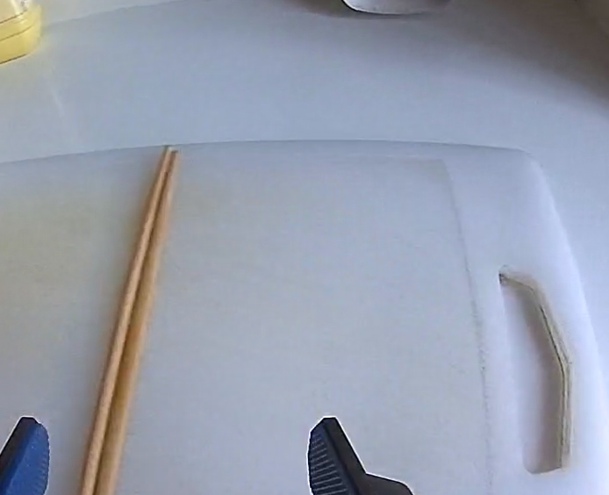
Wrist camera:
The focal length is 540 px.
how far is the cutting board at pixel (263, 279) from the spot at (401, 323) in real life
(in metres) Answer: They're about 0.065 m apart.
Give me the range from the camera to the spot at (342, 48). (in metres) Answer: I'd say 0.396 m.
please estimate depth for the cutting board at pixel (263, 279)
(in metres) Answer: Roughly 0.246 m from the viewpoint.
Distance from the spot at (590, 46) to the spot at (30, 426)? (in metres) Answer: That's roughly 0.500 m.
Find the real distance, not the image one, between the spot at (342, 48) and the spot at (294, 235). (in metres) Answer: I get 0.201 m.
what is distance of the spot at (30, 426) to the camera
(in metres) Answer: Its depth is about 0.098 m.
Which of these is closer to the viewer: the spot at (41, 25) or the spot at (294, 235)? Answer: Going with the spot at (294, 235).
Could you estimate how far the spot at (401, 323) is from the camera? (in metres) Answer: Roughly 0.230 m from the viewpoint.
